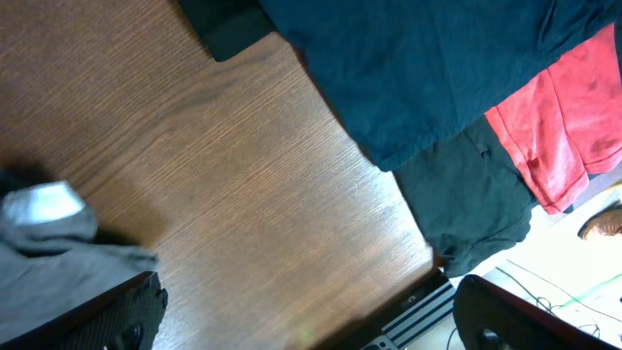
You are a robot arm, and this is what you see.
Prompt: I'm trying to tell which is farther from the camera, the dark blackish garment at (471, 202) or the grey cloth at (59, 270).
a) the dark blackish garment b) the grey cloth
Response: a

